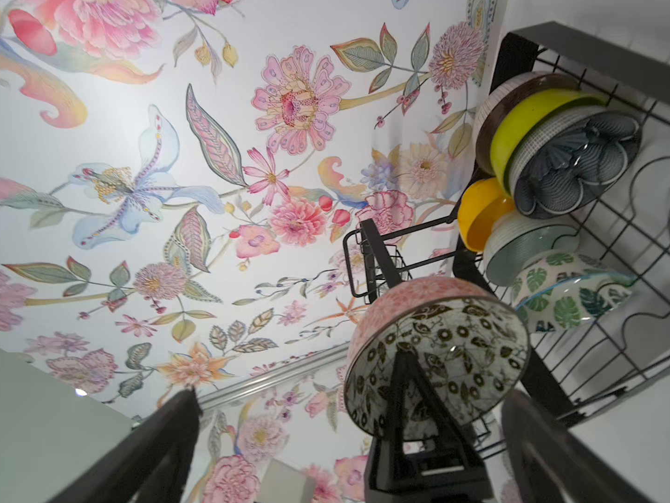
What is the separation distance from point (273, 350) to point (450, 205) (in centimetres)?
59.9

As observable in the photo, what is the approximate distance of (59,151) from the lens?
0.417 metres

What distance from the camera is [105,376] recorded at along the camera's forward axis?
30.20 inches

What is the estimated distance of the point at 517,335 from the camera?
0.196 meters

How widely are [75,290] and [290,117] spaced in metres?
0.484

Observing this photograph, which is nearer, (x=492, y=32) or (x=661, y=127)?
(x=661, y=127)

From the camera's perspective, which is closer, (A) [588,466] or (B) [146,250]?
(A) [588,466]

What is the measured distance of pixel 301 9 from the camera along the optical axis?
378 mm

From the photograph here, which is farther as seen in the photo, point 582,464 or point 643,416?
point 643,416

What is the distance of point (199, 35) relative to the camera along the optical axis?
14.54 inches

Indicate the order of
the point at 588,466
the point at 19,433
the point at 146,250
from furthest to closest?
the point at 19,433 > the point at 146,250 > the point at 588,466

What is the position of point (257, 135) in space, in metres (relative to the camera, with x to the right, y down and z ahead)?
(-0.118, -0.167, 0.474)

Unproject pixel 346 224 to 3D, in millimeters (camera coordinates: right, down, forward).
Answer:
(25, -56, 653)

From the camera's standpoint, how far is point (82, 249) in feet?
1.730

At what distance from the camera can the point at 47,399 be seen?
702 millimetres

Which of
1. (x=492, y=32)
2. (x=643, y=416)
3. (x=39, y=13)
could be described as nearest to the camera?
(x=39, y=13)

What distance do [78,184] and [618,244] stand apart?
67.6 centimetres

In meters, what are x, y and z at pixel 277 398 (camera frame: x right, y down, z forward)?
(-0.165, 0.399, 0.947)

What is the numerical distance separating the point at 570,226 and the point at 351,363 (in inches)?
12.54

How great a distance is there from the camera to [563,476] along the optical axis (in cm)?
7.1

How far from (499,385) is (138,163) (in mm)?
507

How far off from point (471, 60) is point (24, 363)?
99.3 cm

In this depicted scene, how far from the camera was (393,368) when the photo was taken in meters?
0.237
